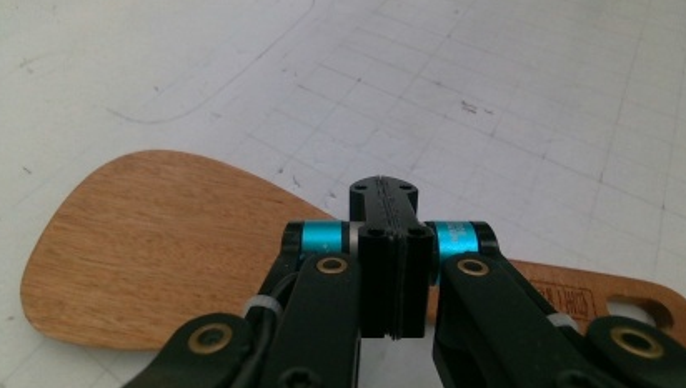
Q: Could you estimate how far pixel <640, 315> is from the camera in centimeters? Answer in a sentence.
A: Pixel <640, 315> appears at a camera distance of 11 centimeters.
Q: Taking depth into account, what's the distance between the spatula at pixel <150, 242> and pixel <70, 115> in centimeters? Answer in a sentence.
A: From the spatula at pixel <150, 242> to pixel <70, 115> it is 9 centimeters.
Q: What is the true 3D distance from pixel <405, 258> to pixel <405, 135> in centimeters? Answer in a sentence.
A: A straight line from pixel <405, 258> to pixel <405, 135> would be 10 centimeters long.
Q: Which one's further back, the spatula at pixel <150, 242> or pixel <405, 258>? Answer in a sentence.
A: Depth comparison of the spatula at pixel <150, 242> and pixel <405, 258>: the farther is the spatula at pixel <150, 242>.
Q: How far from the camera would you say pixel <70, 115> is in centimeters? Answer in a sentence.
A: Seen from the camera, pixel <70, 115> lies at a depth of 17 centimeters.
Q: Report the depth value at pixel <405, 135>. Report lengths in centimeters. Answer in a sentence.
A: Pixel <405, 135> has a depth from the camera of 17 centimeters.
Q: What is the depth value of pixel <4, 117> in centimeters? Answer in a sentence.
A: The camera sees pixel <4, 117> at a depth of 17 centimeters.
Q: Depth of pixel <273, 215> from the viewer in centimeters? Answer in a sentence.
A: In camera coordinates, pixel <273, 215> has a depth of 14 centimeters.
